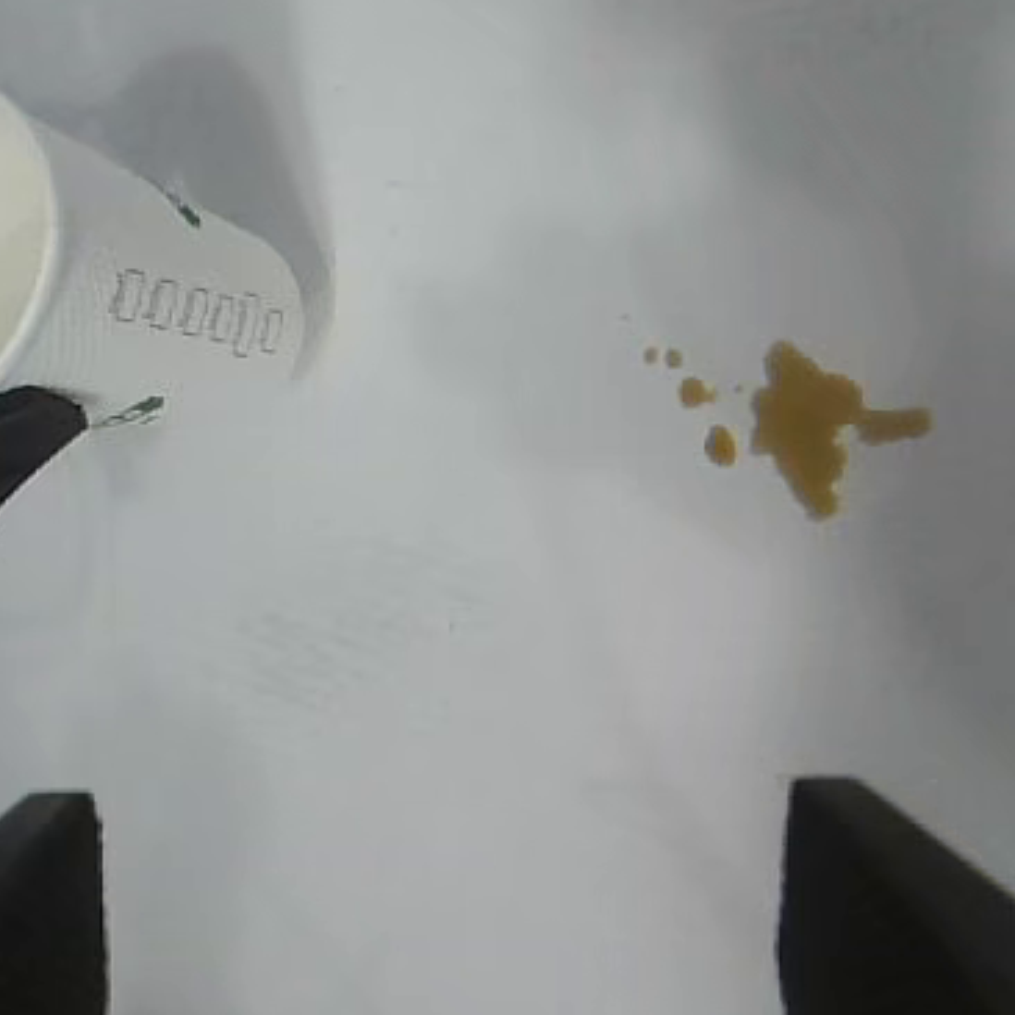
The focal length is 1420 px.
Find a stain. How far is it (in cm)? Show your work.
Location: (808, 403)
Opposite edges: (798, 497), (853, 382)
Apparent size = sqrt((853 - 798)^2 + (497 - 382)^2) = 127 px
True size: about 2.7 cm
Depth = focal length * true size / apparent size = 1420 * 2.7 / 127 = 30.2 cm
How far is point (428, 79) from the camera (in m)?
0.38
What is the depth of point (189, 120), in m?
0.45
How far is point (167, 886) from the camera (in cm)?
48.5
